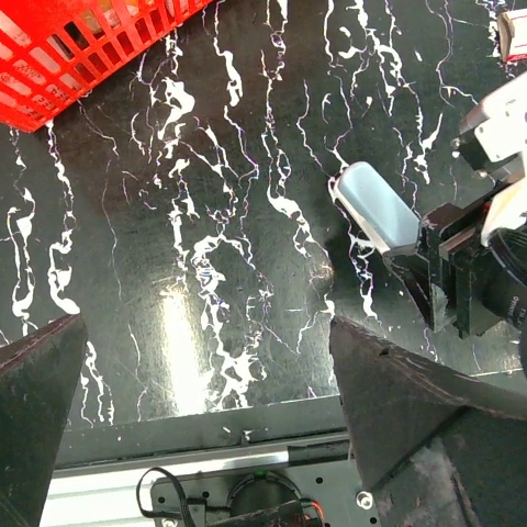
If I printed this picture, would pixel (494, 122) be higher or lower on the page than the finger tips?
Higher.
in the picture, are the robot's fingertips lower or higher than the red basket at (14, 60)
Lower.
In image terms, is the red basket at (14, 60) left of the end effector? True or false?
True.
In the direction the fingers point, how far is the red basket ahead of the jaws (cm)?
21.5 centimeters.
